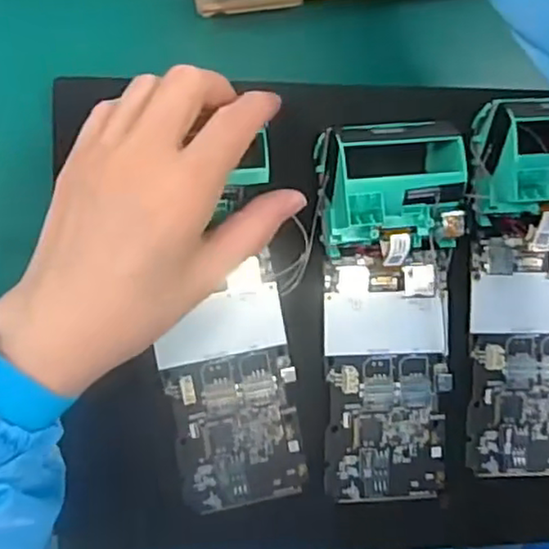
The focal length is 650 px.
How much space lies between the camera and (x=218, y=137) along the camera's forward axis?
0.885 feet

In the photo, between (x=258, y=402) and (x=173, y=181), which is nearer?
(x=173, y=181)

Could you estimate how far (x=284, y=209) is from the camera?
0.983 feet

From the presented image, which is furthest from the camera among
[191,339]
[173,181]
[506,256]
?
[506,256]

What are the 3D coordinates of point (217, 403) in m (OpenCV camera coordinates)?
(-0.030, 0.067, 0.333)

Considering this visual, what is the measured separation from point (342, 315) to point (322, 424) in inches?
2.30

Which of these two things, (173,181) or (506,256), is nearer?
(173,181)

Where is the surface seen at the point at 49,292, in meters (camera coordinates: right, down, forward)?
(-0.091, 0.007, 0.253)

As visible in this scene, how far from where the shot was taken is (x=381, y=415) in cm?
35.5

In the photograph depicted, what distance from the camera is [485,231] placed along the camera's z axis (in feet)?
1.199

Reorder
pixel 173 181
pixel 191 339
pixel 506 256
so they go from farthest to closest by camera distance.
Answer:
1. pixel 506 256
2. pixel 191 339
3. pixel 173 181

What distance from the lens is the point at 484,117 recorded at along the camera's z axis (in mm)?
350

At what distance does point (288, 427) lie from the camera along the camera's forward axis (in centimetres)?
34.3

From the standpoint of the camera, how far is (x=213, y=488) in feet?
1.094

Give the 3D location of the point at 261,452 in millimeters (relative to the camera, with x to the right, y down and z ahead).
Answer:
(-8, 93, 339)

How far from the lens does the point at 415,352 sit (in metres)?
0.359

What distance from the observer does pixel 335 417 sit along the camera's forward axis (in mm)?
349

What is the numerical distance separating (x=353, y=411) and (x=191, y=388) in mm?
88

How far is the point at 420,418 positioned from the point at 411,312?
57 millimetres

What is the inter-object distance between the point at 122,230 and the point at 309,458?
0.170 meters

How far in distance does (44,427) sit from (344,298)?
0.546ft

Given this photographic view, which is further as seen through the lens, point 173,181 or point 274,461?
point 274,461

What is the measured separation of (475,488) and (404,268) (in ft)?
0.414
